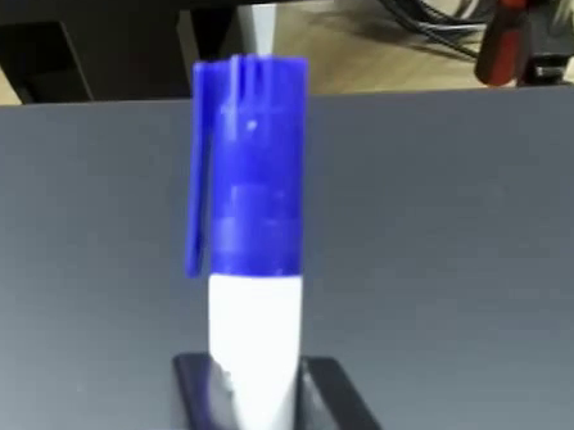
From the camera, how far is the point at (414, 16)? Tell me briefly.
Roughly 130.2 cm from the viewpoint.
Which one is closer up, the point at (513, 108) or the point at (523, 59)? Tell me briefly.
The point at (513, 108).
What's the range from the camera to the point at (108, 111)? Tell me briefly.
Approximately 48.4 cm.
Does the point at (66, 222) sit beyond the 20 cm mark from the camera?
yes
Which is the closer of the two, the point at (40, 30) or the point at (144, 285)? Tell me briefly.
The point at (144, 285), I think.
